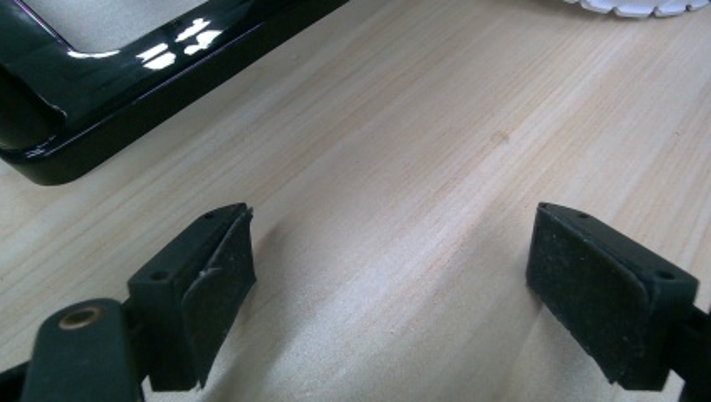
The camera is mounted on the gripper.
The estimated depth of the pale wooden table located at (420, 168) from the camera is 12.1 cm.
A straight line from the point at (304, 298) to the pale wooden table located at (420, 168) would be 5.6 cm long.
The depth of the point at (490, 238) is 10.9 cm.
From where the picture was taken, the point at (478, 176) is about 11.9 cm away.
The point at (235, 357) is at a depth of 9.3 cm.
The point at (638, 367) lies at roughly 6.2 cm from the camera.
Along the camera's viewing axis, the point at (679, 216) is 11.1 cm out.
